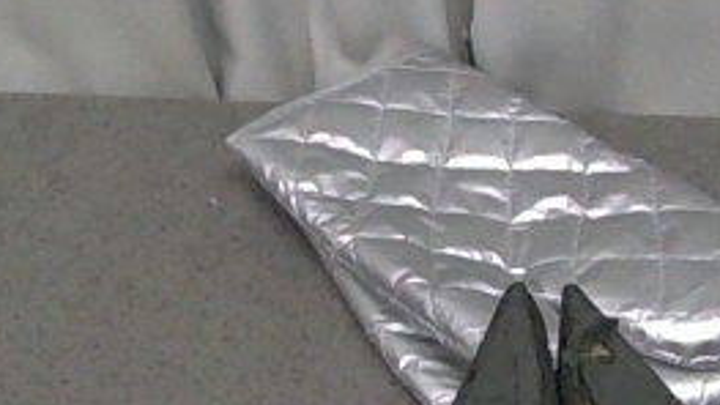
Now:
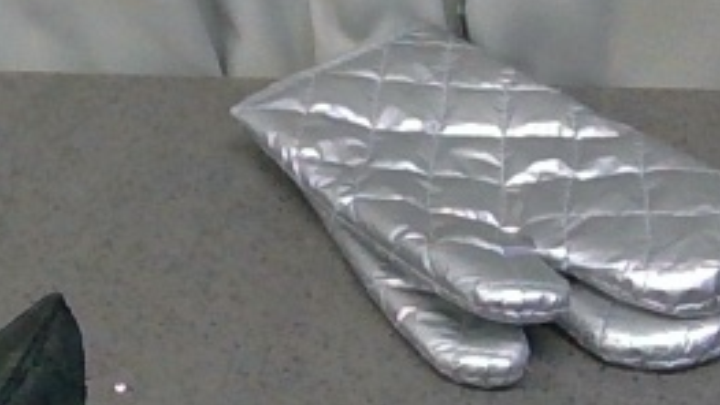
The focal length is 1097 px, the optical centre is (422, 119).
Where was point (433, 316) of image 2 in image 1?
[436, 364]
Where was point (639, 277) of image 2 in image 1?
[653, 327]
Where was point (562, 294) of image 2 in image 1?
hidden
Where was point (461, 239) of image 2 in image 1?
[465, 284]
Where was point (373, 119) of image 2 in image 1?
[374, 150]
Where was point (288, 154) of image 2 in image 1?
[286, 188]
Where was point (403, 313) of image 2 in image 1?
[405, 360]
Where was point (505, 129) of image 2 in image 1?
[511, 162]
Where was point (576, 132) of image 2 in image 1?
[586, 167]
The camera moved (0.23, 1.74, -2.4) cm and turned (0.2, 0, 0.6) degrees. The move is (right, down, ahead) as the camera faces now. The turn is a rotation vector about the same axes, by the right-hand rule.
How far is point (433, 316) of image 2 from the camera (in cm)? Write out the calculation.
Same point in image 1: (436, 364)
Lens distortion: small
With the camera's turn undone = (436, 364) rotated by (-0.2, 0, -0.6) degrees = (439, 368)
Parallax in y = 368 - 316 = 52 px
Pixels from centre = 368 - 119 = 249 px
Depth = (focal length * move down - pixels from centre * move ahead) / parallax = (1097 * 1.74 - 249 * (-2.4)) / 52 = (1908.78 - (-597.6)) / 52 = 2506.38 / 52 = 48.2 cm
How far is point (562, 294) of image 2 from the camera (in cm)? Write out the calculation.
Same point in image 1: hidden, so can't triangulate
Estimated depth ≈ 45.2 cm
